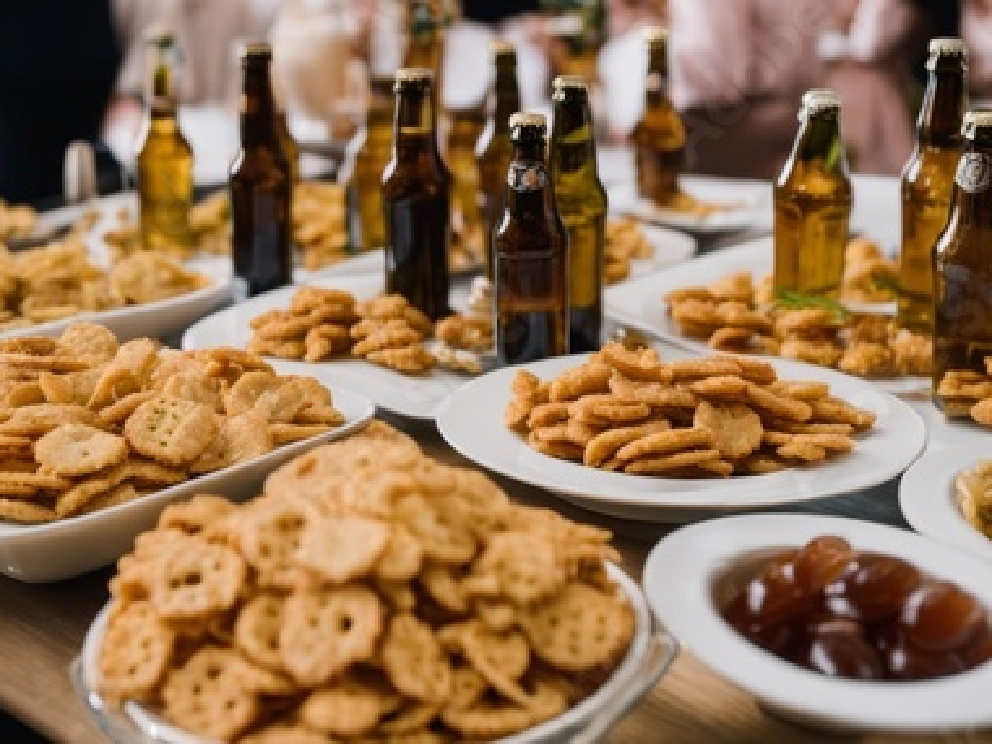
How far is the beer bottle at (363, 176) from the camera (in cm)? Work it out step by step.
Endpoints: (373, 78), (356, 252)
True size: about 29.0 cm
Size in pixels = sqrt((373 - 356)^2 + (252 - 78)^2) = 175 px
Focal length: about 1370 px
Depth = focal length * true size / size in pixels = 1370 * 29.0 / 175 = 227.0 cm
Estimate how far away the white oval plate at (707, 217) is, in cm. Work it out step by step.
Endpoints: (608, 198), (773, 207)
True size: about 28.7 cm
Size in pixels = sqrt((773 - 608)^2 + (207 - 198)^2) = 165 px
Depth = focal length * true size / size in pixels = 1370 * 28.7 / 165 = 238.3 cm
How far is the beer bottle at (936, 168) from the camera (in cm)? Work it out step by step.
Endpoints: (951, 38), (903, 326)
True size: about 35.4 cm
Size in pixels = sqrt((951 - 903)^2 + (326 - 38)^2) = 292 px
Depth = focal length * true size / size in pixels = 1370 * 35.4 / 292 = 166.1 cm
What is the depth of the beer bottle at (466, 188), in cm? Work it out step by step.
Endpoints: (466, 111), (465, 267)
True size: about 27.6 cm
Size in pixels = sqrt((466 - 465)^2 + (267 - 111)^2) = 156 px
Depth = focal length * true size / size in pixels = 1370 * 27.6 / 156 = 242.4 cm
